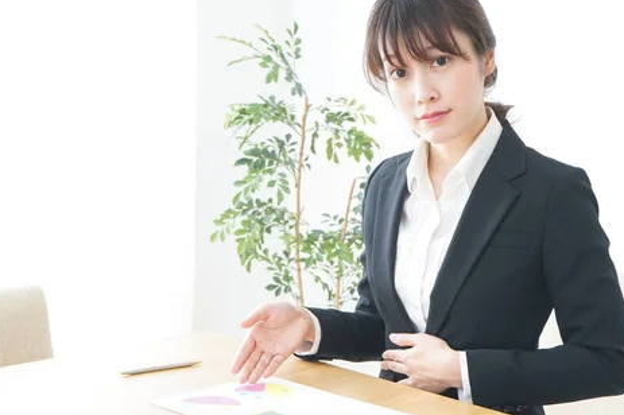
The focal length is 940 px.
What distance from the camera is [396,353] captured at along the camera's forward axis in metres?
1.54

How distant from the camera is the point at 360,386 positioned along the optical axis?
1.50 m

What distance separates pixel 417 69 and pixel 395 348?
0.52 metres

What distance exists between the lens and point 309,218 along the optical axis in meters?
4.03

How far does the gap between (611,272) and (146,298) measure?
2217 mm

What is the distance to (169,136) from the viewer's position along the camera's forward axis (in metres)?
3.50

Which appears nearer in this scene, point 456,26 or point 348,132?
point 456,26

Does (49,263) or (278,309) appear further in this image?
(49,263)

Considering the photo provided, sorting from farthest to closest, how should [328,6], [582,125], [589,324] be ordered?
[328,6] → [582,125] → [589,324]

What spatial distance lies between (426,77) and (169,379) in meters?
0.67

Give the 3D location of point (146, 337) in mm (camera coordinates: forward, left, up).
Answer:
(3448, 610, -478)

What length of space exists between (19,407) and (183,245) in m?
2.17

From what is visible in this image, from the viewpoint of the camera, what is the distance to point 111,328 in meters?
3.35

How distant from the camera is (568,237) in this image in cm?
155

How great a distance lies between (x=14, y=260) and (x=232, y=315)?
3.64 feet

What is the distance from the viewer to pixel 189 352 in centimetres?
173

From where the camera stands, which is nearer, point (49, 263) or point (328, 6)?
point (49, 263)

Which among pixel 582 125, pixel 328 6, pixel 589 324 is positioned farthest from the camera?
pixel 328 6

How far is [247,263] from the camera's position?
3.37 m

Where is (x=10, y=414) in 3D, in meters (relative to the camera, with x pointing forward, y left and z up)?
(1.37, 0.44, -0.30)

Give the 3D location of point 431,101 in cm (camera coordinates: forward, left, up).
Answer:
(161, -21, 18)

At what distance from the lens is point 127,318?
340 cm

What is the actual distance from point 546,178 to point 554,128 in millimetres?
1523
